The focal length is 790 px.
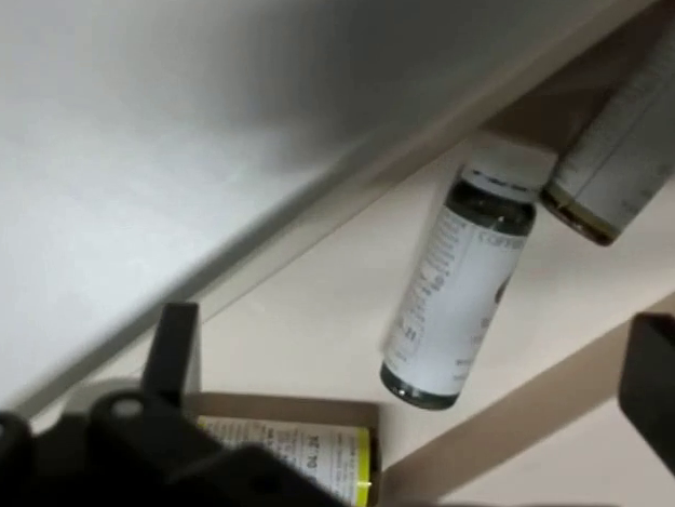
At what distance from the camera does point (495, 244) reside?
0.217m

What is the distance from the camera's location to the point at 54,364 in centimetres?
25.7

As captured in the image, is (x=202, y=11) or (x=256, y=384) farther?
(x=256, y=384)

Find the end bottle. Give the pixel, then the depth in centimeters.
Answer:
(664,112), 20.1 centimeters

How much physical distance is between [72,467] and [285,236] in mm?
135

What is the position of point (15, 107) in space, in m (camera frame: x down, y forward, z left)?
(-0.043, 0.228, 0.095)

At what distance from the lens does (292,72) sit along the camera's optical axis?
22.5 centimetres

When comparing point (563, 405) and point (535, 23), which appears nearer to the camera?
point (535, 23)

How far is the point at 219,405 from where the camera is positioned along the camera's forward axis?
26.0 cm

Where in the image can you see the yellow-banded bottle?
(319,458)

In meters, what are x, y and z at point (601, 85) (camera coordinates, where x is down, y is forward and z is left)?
(-0.045, 0.221, -0.071)

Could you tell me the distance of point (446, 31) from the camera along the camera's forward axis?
221mm

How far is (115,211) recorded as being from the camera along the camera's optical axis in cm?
23.9

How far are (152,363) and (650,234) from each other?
16.7cm

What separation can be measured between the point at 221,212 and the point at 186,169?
1.7cm

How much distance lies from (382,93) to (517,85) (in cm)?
3.7

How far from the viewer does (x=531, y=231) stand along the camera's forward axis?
0.787 feet

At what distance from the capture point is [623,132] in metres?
0.204
